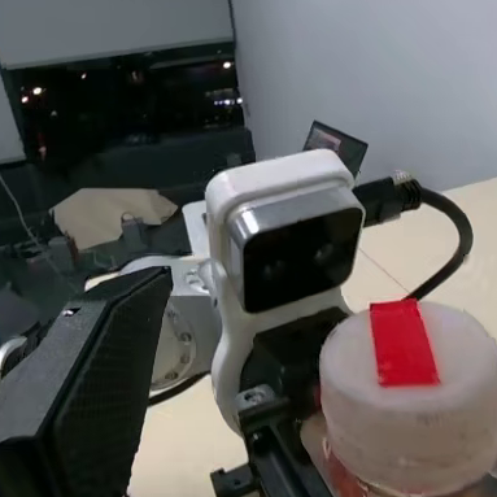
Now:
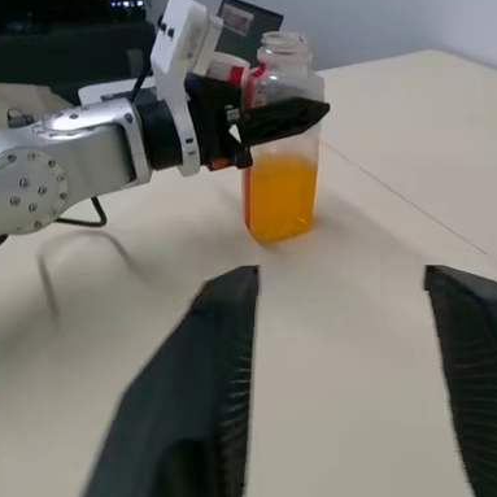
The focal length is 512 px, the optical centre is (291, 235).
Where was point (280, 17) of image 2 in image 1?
[365, 145]
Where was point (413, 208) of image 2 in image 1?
hidden
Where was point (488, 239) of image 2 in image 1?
out of view
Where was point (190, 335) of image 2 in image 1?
on the gripper
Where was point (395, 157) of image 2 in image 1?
[475, 305]
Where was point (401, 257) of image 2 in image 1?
hidden
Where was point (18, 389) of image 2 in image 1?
out of view
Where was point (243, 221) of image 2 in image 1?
hidden
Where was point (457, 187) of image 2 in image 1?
out of view
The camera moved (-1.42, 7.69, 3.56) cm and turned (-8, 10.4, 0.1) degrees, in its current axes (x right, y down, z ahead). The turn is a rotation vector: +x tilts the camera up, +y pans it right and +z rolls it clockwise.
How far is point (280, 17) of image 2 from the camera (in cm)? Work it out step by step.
In image 1: (365, 145)
Lens distortion: small
With the camera's turn undone = (365, 145) rotated by (8, -10.4, -0.1) degrees = (272, 70)
Shift in y = 70 - 17 = 53 px
Pixels from centre = 70 - 235 = -165 px
Depth = (focal length · move down - pixels from centre · move ahead) / shift = (512 · 7.69 - (-165) · 3.56) / 53 = (3937.28 - (-587.4)) / 53 = 4524.68 / 53 = 85.4 cm
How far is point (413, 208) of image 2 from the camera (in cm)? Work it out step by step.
In image 1: hidden, so can't triangulate
Depth by eye ≈ 44.6 cm
